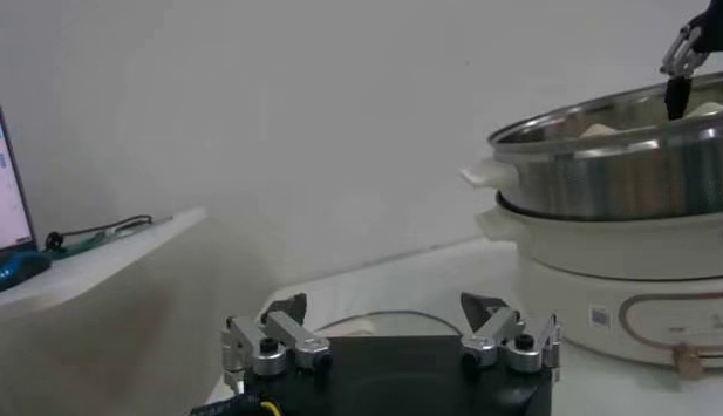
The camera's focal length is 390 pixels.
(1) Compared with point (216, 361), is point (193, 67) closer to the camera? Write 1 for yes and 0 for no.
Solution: 1
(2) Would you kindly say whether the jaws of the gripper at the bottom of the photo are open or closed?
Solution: Wide open
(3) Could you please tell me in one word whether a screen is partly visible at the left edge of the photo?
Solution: Yes
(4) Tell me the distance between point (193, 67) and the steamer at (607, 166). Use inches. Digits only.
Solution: 27.5
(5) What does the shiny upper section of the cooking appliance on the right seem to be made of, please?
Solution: Stainless steel or similar metal
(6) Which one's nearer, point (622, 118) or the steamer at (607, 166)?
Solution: steamer at (607, 166)
